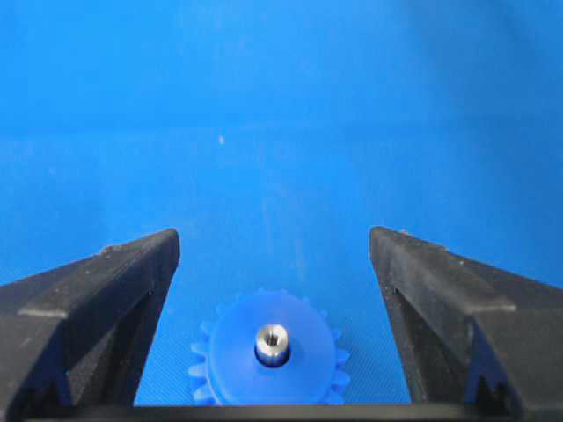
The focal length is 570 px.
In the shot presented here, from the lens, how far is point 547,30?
15.61 inches

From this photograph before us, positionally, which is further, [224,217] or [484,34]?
[484,34]

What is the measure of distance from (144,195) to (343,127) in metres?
0.12

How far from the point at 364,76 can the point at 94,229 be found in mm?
190

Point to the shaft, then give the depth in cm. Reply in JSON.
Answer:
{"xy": [272, 343], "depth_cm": 20.4}

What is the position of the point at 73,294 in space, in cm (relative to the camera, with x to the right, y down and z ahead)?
(-3.4, 1.2, 9.4)

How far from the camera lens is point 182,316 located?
265mm

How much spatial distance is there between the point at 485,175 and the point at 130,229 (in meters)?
0.20

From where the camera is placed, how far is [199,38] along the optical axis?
375mm

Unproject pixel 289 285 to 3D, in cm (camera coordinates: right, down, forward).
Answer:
(0.6, 3.2, 27.6)

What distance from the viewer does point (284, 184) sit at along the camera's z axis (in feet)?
1.02

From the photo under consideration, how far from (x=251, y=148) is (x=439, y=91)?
127mm

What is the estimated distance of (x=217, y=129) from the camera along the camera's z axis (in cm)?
33.0

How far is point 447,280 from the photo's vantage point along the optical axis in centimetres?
10.1

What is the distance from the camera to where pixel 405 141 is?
1.090 feet

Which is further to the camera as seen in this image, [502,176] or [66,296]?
[502,176]

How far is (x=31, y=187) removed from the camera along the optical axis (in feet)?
0.99
